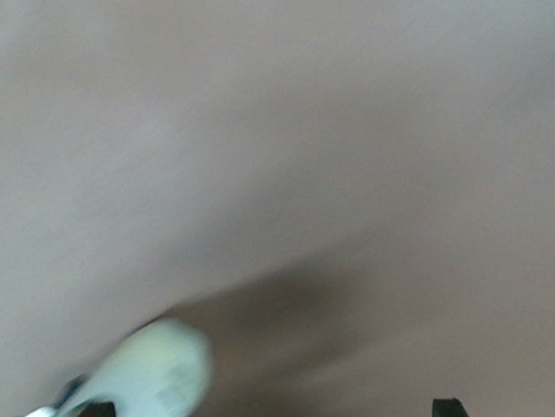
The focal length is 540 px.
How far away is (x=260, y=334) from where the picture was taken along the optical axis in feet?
1.33

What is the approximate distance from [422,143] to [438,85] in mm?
37

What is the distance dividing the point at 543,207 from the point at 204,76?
236 millimetres

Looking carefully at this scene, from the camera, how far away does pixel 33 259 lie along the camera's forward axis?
1.375ft

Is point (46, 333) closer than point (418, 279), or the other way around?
point (418, 279)

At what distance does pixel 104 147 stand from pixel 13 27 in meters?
0.10

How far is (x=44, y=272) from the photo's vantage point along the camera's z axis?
42.1 centimetres

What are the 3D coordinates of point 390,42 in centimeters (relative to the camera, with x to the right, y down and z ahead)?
(7.0, -10.2, 32.5)

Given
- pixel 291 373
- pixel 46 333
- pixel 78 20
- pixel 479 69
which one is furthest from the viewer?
pixel 46 333

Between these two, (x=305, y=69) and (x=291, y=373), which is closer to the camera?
(x=305, y=69)

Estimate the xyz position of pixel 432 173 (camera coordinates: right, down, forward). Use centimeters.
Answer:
(10.1, -2.3, 34.3)

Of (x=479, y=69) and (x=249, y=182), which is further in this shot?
(x=249, y=182)

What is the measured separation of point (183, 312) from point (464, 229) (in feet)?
0.71

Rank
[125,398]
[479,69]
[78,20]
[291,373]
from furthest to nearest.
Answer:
1. [291,373]
2. [78,20]
3. [125,398]
4. [479,69]

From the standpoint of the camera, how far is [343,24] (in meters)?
0.33

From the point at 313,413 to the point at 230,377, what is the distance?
71 millimetres

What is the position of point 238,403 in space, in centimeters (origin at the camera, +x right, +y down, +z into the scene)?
(-3.0, 15.5, 42.5)

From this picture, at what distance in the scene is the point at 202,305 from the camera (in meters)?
0.41

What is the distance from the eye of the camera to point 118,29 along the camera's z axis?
359mm

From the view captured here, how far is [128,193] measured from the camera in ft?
1.29

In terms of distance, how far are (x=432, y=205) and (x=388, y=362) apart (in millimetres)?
125

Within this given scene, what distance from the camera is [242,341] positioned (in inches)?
16.13

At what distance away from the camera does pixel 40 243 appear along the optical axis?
41.4 cm
